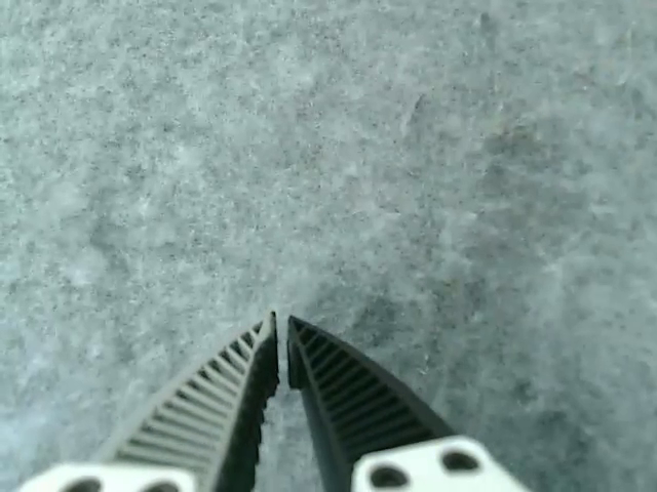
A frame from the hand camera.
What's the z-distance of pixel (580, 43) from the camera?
About 158 millimetres
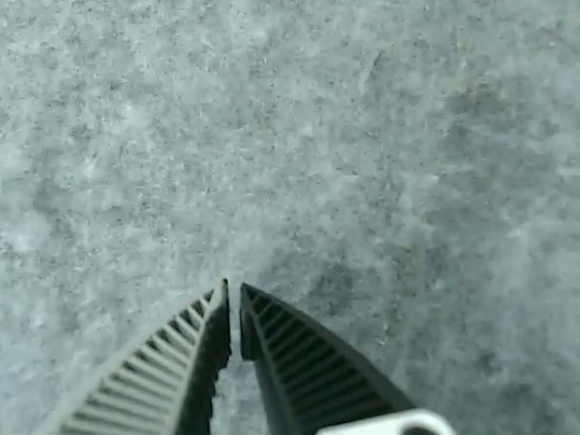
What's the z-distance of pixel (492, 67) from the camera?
About 155 millimetres
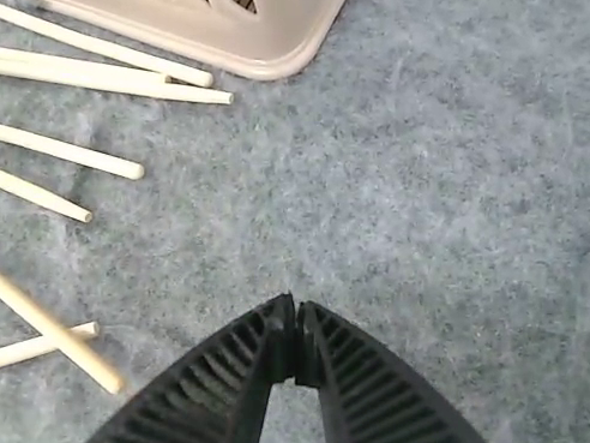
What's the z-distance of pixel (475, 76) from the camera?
About 182 millimetres
